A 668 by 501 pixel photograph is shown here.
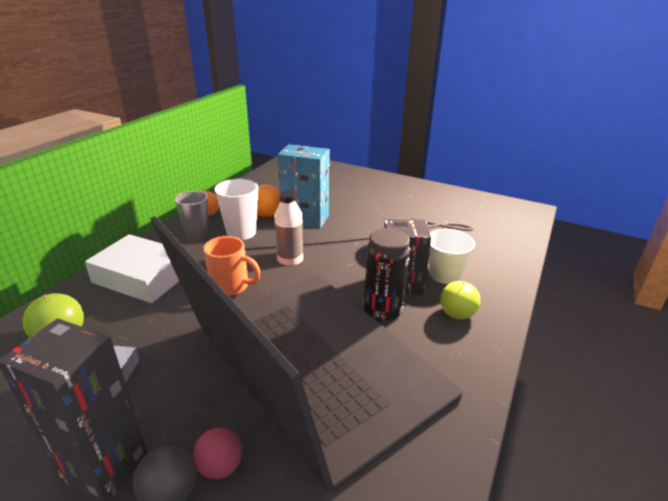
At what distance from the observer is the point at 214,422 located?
2.071 ft

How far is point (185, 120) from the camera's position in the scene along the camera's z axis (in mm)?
1275

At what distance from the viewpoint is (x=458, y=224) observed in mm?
1097

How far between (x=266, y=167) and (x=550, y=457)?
52.76 inches

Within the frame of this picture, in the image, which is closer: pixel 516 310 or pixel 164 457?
pixel 164 457

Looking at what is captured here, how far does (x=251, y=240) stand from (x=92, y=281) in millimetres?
321

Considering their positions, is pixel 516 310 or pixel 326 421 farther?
pixel 516 310

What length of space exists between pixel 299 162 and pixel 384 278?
37.6 cm

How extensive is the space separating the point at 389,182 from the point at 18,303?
0.930m

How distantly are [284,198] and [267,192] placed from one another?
0.207 m

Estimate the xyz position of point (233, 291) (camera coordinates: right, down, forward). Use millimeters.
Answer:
(-186, 76, 862)

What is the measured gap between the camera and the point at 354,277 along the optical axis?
36.20 inches

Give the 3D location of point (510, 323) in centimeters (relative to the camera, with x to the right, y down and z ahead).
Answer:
(30.7, 12.6, 81.1)

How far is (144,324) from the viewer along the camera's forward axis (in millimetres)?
795

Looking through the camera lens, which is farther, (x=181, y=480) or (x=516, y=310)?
(x=516, y=310)

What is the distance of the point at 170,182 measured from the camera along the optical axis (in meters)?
1.285

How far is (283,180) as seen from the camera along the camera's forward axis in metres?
1.039

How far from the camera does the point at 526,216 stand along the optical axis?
3.756ft

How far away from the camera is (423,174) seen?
98.98 inches

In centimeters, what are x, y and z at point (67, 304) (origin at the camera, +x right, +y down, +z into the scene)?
(-41.7, 8.4, 73.1)

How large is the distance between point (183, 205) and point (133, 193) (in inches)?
11.34

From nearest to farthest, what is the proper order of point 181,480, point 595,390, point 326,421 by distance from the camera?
point 181,480 → point 326,421 → point 595,390

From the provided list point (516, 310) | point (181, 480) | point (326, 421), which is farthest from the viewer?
point (516, 310)
